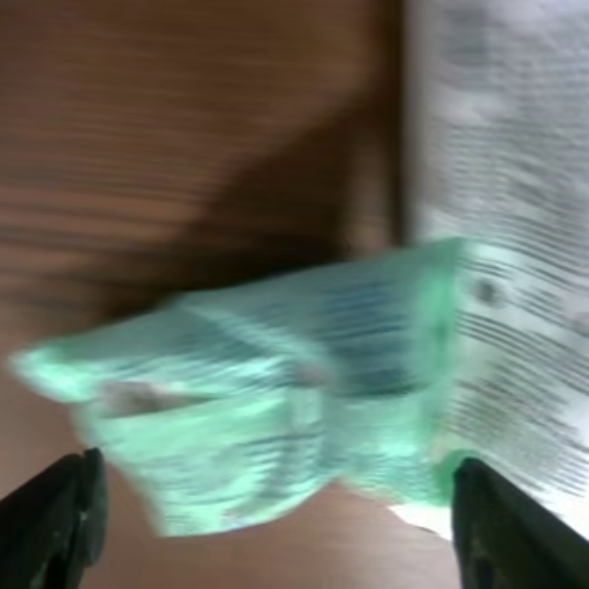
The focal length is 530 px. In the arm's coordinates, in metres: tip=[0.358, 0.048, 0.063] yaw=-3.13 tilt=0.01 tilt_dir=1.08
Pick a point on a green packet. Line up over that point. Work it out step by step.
Green packet: pixel (254, 393)
Going straight down, the gripper lands at: (266, 366)
Gap right in the image ≈ -0.003 m
Gap up in the image ≈ -0.008 m
Image right, in the arm's axes = (cos(yaw), sin(yaw)) = (cos(-3.13), sin(-3.13)) = (-1.000, -0.012)
Image up, in the arm's axes = (-sin(yaw), cos(yaw)) = (0.012, -1.000)
Move = gap right * image right + gap up * image up = -0.003 * (-1.000, -0.012) + (-0.008) * (0.012, -1.000) = (0.003, 0.008) m
New position = tip + move = (0.358, 0.048) + (0.003, 0.008) = (0.361, 0.056) m
Distance to move = sqrt(0.003^2 + 0.008^2) = 0.009 m
Lined up before the move (within 0.02 m)? 0.009 < 0.02, so yes
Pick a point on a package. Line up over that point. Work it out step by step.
Package: pixel (558, 90)
Going straight down, the gripper lands at: (266, 366)
Gap right in the image ≈ 0.050 m
Gap up in the image ≈ 0.065 m
Image right, in the arm's axes = (cos(yaw), sin(yaw)) = (cos(-3.13), sin(-3.13)) = (-1.000, -0.012)
Image up, in the arm's axes = (-sin(yaw), cos(yaw)) = (0.012, -1.000)
Move = gap right * image right + gap up * image up = 0.050 * (-1.000, -0.012) + 0.065 * (0.012, -1.000) = (-0.049, -0.066) m
New position = tip + move = (0.358, 0.048) + (-0.049, -0.066) = (0.309, -0.018) m
Distance to move = sqrt((-0.049)^2 + (-0.066)^2) = 0.082 m
Lined up before the move (within 0.02 m)? 0.082 >= 0.02, so no
